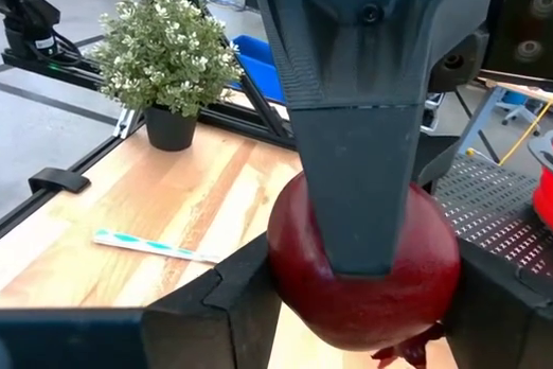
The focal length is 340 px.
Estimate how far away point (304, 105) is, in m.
0.061
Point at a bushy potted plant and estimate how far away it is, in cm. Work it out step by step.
Position in the image: (170, 67)
Edge pixels: (126, 106), (197, 7)
Apparent span = √((197 − 126)² + (106 − 7)²) = 122 px
Physical span ≈ 15.4 cm
Distance from the camera = focal length × physical span ÷ apparent span = 340 × 15.4 ÷ 122 = 42.9 cm
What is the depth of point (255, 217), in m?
0.471
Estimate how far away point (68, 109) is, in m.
1.952
